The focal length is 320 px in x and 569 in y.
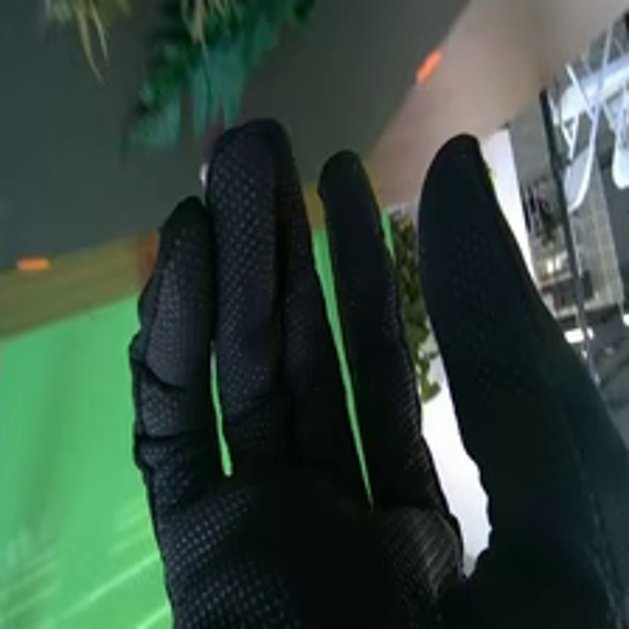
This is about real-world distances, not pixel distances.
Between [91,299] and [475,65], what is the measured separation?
1.361ft

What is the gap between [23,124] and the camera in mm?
159

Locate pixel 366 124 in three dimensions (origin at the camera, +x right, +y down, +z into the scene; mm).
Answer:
(46, -99, 296)

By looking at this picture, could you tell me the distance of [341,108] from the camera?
25.7cm

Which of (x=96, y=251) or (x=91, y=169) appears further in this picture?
(x=96, y=251)

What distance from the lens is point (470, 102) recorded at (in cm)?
33.7

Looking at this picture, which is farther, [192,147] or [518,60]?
[518,60]

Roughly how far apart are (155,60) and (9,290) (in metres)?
0.219

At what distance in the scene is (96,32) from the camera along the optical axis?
13.8 cm

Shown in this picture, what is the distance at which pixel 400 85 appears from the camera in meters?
0.262

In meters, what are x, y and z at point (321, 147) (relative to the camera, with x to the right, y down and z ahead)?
(0.004, -0.087, 0.298)

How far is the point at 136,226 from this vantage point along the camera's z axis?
0.270 metres

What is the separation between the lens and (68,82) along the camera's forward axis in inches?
5.96

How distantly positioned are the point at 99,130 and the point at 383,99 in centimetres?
20.6

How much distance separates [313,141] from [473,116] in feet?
0.687

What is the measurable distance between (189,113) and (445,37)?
183 millimetres

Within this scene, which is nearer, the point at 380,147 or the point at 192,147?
the point at 192,147

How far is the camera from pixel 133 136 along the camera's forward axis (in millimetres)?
191

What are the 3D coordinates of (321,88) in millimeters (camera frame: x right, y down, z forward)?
(3, -91, 228)

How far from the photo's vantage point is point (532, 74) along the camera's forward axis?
0.339 meters

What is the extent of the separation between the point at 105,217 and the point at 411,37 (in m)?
0.239

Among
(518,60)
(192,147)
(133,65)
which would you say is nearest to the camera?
(133,65)

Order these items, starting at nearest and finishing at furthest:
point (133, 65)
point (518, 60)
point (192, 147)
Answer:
point (133, 65) → point (192, 147) → point (518, 60)
